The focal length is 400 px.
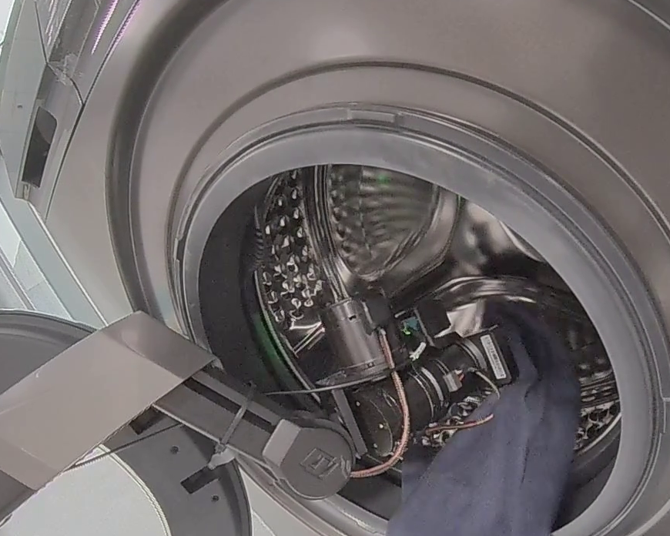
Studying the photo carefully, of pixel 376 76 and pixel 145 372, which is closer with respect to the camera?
pixel 376 76

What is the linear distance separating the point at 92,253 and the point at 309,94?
274mm

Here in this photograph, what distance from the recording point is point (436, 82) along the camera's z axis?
0.456 feet

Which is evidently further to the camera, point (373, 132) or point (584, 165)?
point (373, 132)

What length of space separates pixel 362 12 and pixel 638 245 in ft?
0.410

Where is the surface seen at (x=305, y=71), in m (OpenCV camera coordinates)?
(-0.012, -0.082, 0.164)

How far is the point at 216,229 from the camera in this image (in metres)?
0.241

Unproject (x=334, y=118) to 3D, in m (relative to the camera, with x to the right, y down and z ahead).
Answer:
(0.000, -0.060, 0.163)

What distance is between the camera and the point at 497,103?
0.131 m

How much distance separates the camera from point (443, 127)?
0.466 ft

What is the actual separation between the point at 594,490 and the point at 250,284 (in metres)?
0.297

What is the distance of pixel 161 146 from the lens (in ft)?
0.764

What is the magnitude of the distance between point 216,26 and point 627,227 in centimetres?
18.3

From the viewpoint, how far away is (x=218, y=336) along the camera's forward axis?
31.2cm

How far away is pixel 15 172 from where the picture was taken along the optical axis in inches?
13.34

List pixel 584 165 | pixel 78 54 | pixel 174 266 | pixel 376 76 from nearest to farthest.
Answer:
pixel 584 165
pixel 376 76
pixel 78 54
pixel 174 266

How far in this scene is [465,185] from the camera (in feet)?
0.470

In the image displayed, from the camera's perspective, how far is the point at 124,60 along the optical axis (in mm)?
203

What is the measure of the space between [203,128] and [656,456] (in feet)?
0.889

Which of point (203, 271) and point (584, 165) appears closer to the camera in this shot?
point (584, 165)

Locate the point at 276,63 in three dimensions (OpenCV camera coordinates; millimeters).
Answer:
(-25, -88, 169)

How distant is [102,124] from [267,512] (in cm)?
43.5

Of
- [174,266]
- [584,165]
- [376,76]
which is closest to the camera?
[584,165]
